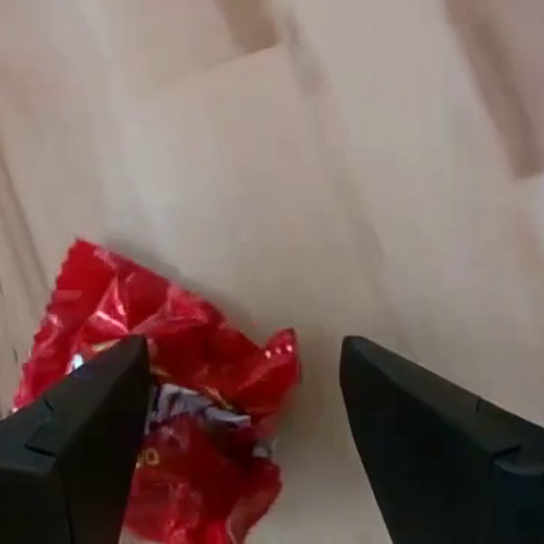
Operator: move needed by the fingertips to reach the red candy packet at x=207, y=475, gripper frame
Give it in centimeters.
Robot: Left by 1.0 centimetres, down by 2.0 centimetres and back by 1.3 centimetres.
